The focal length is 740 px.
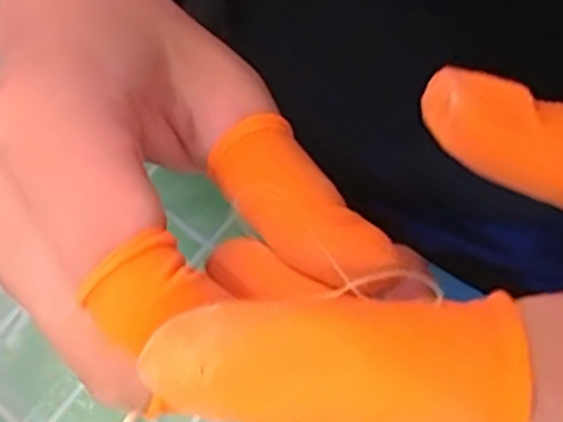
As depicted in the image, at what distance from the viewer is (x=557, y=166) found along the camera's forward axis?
14.1 cm

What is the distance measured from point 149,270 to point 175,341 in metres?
0.020

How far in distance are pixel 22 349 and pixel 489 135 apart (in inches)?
10.08

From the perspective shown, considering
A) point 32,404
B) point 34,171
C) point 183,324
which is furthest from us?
point 32,404

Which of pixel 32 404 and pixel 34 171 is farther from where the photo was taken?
pixel 32 404

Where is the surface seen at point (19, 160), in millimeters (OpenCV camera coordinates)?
(-51, -10, 141)

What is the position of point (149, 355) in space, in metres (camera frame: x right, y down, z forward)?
(-0.021, 0.023, 0.119)

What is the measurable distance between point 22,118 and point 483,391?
0.320 feet

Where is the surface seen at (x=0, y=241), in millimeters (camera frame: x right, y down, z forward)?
(-58, 6, 150)

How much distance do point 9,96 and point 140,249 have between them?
4.3cm

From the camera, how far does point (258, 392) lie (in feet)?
0.377

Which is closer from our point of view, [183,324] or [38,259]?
[183,324]

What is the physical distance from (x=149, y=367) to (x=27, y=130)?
2.19 inches

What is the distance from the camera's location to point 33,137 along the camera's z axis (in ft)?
0.464

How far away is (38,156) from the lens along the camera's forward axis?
140 millimetres

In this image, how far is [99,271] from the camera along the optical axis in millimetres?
133

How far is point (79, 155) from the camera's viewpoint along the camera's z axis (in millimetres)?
141

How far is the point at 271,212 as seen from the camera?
159 mm

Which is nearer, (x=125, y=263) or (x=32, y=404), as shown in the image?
(x=125, y=263)

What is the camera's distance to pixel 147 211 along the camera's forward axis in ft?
0.460

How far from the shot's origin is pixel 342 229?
0.155 metres

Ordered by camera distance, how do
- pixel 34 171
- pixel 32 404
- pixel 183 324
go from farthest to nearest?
pixel 32 404 → pixel 34 171 → pixel 183 324
